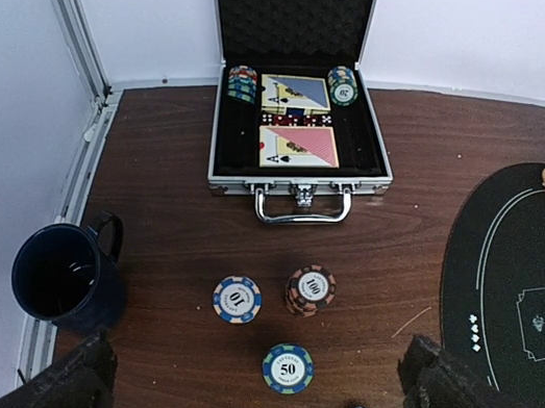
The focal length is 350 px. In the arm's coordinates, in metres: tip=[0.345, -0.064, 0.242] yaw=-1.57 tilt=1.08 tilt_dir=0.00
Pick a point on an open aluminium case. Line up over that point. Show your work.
Open aluminium case: pixel (299, 186)
Spot straight below the gripper: (256, 395)
Gap right in the image: about 0.045 m
Gap up in the image: about 0.208 m
Image right, in the arm's axes = (cos(yaw), sin(yaw)) = (cos(-1.57), sin(-1.57)) = (0.001, -1.000)
Image up, in the arm's axes = (-sin(yaw), cos(yaw)) = (1.000, 0.001)
Move = gap right * image right + gap up * image up = 0.045 * (0.001, -1.000) + 0.208 * (1.000, 0.001) = (0.208, -0.045) m
Target = tip + move = (0.345, -0.064) + (0.208, -0.045) = (0.553, -0.109) m
Distance to move = sqrt(0.208^2 + (-0.045)^2) = 0.213 m
Lined up before moving (within 0.02 m)? 0.213 >= 0.02, so no
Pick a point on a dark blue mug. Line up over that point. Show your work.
Dark blue mug: pixel (68, 278)
Spot straight below the gripper: (256, 395)
Gap right in the image: about -0.196 m
Gap up in the image: about 0.098 m
Image right, in the arm's axes = (cos(yaw), sin(yaw)) = (cos(-1.57), sin(-1.57)) = (0.001, -1.000)
Image up, in the arm's axes = (-sin(yaw), cos(yaw)) = (1.000, 0.001)
Move = gap right * image right + gap up * image up = -0.196 * (0.001, -1.000) + 0.098 * (1.000, 0.001) = (0.098, 0.196) m
Target = tip + move = (0.345, -0.064) + (0.098, 0.196) = (0.443, 0.132) m
Distance to move = sqrt(0.098^2 + 0.196^2) = 0.219 m
Lined up before moving (within 0.02 m)? 0.219 >= 0.02, so no
